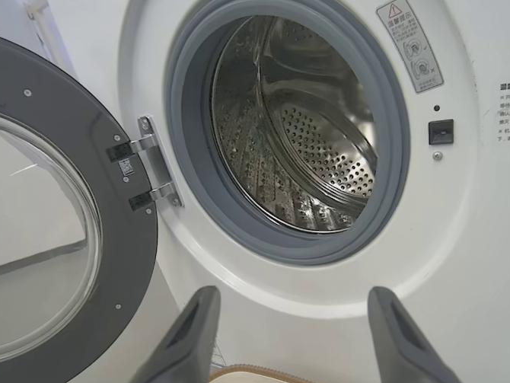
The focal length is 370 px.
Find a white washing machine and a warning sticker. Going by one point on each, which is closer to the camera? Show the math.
White washing machine: pixel (324, 164), depth ≈ 73.8 cm
Warning sticker: pixel (395, 14), depth ≈ 30.0 cm
Depths: 30.0 < 73.8
Answer: warning sticker
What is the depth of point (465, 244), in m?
0.35
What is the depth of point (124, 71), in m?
0.47
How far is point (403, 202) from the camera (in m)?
0.38
